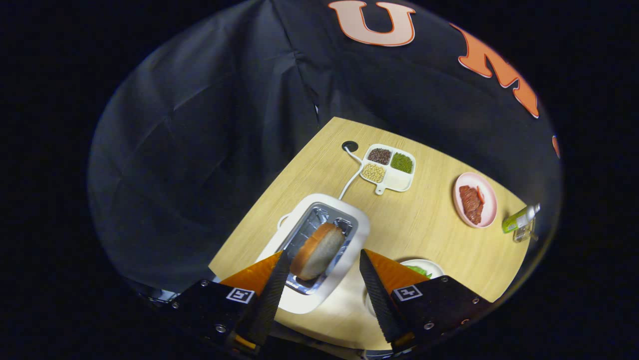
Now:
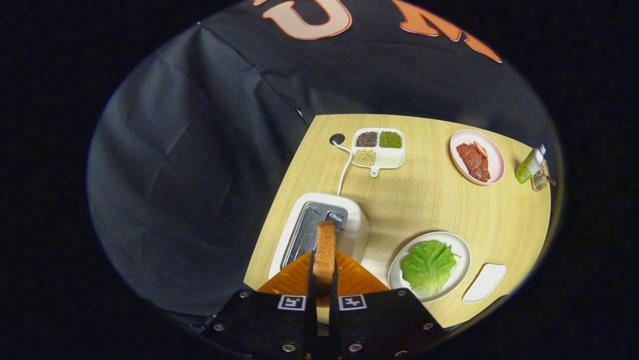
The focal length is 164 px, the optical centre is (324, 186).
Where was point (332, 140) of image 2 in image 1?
[345, 145]
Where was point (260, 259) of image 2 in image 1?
[235, 247]
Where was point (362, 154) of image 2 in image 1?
[371, 169]
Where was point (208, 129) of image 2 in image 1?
[224, 97]
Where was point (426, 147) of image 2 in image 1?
[432, 178]
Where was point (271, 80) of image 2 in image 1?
[303, 69]
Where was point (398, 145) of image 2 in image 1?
[408, 170]
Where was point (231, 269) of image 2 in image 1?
[197, 249]
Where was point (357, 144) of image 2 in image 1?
[369, 157]
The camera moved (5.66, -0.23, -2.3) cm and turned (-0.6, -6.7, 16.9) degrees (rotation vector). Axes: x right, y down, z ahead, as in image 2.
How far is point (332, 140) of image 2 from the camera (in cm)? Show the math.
Match in image 1: (345, 145)
Lens distortion: too large to triangulate
Estimated depth ~ 55.7 cm
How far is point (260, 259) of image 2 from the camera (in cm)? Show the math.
Match in image 1: (235, 247)
Lens distortion: too large to triangulate
Estimated depth ~ 44.3 cm
